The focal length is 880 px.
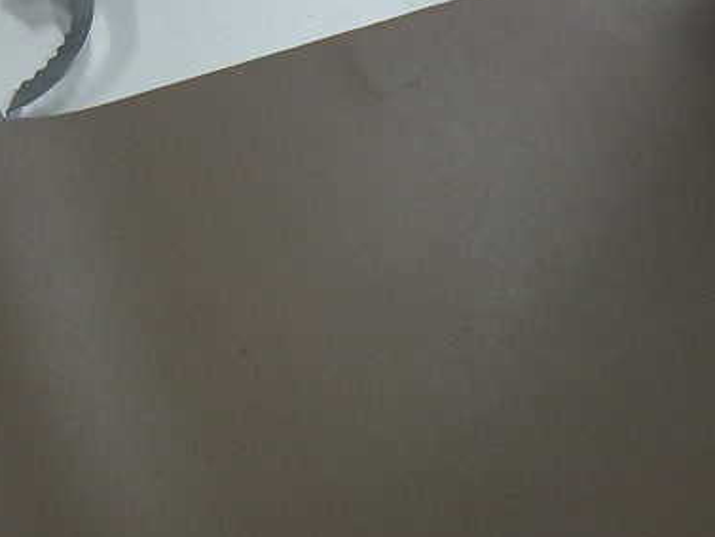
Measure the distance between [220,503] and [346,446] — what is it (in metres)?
0.040

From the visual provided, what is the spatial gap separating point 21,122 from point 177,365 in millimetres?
116

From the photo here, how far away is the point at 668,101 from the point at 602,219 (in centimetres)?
6.1

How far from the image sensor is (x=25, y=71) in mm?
475

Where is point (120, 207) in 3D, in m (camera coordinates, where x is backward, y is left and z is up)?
(-0.303, 0.082, 0.021)

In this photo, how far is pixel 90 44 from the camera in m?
0.487

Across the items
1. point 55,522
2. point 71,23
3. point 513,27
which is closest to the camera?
point 55,522

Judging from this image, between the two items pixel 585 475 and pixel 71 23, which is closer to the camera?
pixel 585 475

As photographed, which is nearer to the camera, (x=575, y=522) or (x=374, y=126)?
(x=575, y=522)

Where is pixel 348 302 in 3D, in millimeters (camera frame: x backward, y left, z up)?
(-286, 3, -11)

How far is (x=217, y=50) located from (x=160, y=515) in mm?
305

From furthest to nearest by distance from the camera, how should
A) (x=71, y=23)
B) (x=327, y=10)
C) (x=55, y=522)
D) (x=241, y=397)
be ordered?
(x=327, y=10), (x=71, y=23), (x=241, y=397), (x=55, y=522)

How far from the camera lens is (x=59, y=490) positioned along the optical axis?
0.825 ft

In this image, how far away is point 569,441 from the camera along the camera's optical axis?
0.263 m

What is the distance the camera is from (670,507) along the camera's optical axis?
0.830 feet

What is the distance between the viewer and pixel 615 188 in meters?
0.311

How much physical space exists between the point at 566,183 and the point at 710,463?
0.347 feet

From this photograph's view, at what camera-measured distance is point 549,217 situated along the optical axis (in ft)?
1.000

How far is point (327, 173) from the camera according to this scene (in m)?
0.313

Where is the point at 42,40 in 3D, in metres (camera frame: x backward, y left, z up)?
(-0.487, 0.174, 0.126)

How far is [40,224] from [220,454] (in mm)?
106

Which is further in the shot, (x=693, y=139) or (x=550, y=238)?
(x=693, y=139)

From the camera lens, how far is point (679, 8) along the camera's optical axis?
357 millimetres
